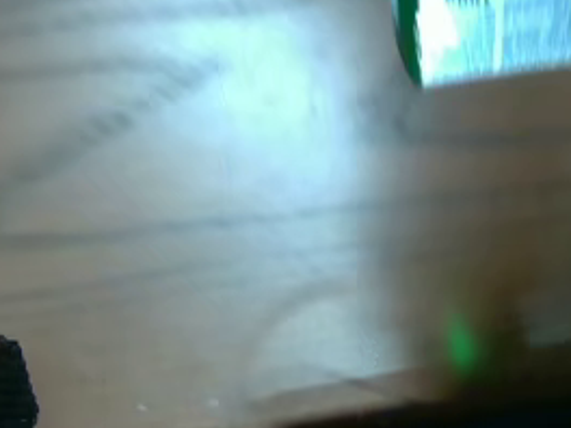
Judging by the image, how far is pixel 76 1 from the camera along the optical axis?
0.184 metres

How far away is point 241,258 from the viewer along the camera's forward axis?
9.89 inches

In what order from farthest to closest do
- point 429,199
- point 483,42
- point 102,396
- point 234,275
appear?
point 102,396
point 234,275
point 429,199
point 483,42

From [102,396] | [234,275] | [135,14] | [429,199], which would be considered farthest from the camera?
[102,396]

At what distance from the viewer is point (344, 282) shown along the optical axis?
262 mm

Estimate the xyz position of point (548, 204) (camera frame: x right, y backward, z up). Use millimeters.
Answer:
(91, -237, 3)

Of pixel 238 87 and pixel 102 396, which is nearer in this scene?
pixel 238 87

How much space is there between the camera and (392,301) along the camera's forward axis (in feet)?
0.884

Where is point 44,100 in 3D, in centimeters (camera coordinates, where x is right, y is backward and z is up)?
(-6.8, -20.5, 3.3)

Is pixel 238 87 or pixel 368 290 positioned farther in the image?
pixel 368 290

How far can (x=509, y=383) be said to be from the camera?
311 mm

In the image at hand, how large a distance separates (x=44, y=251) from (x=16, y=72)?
0.071 m

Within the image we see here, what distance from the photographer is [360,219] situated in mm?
240

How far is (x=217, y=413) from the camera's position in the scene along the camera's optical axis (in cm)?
31.9

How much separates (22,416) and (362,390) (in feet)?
0.736

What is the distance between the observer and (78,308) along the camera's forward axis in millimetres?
267

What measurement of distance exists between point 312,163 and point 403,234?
0.047 m

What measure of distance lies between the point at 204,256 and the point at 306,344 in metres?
0.064

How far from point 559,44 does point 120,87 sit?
0.395 ft

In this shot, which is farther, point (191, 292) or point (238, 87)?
point (191, 292)

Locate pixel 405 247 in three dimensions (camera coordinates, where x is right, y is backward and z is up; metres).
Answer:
(0.043, -0.250, -0.012)

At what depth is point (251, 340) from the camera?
284 millimetres

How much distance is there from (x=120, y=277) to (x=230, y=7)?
11.4cm
